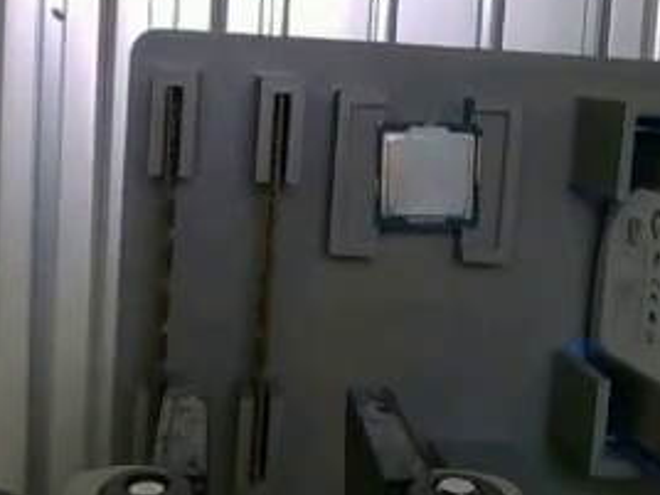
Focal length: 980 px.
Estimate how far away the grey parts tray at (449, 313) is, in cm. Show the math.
Physical span: about 17.0 cm
Edges: (121, 259), (589, 285)
Span in pixels = sqrt((589 - 121)^2 + (285 - 259)^2) = 469 px
Depth = focal length * physical span / span in pixels = 980 * 17.0 / 469 = 35.5 cm
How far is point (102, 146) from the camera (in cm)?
35.4
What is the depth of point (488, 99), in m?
0.34
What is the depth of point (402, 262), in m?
0.35
